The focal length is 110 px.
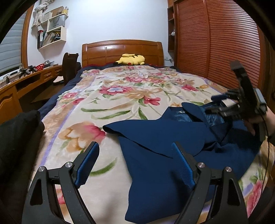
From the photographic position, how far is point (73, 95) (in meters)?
0.563

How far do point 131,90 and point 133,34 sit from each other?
1459 mm

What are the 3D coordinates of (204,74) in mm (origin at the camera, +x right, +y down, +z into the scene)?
(778, -448, 915)

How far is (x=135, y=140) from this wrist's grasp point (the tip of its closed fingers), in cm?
8.5

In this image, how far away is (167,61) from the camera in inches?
66.79

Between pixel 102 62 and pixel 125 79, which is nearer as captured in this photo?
pixel 125 79

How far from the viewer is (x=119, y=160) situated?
205 mm

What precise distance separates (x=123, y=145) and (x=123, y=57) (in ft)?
4.880

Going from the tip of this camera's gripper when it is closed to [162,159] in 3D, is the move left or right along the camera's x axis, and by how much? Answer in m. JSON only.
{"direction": "right", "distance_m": 0.051}

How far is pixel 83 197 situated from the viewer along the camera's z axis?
4.87 inches

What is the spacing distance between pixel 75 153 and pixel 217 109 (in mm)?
356

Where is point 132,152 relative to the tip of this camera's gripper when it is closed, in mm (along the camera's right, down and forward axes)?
(-3, 35, 61)

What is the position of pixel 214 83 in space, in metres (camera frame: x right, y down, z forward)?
(0.629, -0.252, 0.633)

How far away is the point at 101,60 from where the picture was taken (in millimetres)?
1439

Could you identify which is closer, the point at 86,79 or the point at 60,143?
the point at 60,143

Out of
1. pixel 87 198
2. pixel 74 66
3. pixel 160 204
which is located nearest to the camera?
pixel 160 204

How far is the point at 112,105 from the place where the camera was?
0.419 m

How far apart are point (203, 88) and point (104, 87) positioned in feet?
2.242

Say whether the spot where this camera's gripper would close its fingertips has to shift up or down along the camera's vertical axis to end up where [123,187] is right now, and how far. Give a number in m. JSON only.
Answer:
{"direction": "down", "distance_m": 0.089}

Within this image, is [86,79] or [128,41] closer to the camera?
[86,79]

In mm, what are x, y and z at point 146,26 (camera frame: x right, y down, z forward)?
(216, -1551, 1333)

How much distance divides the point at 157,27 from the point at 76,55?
143.0 centimetres

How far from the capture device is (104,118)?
1.119ft

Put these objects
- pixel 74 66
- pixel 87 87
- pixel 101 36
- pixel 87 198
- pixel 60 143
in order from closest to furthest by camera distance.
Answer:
pixel 87 198 → pixel 60 143 → pixel 87 87 → pixel 74 66 → pixel 101 36

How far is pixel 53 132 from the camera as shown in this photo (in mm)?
269

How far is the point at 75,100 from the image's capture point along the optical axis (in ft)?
1.546

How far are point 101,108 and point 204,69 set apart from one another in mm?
1132
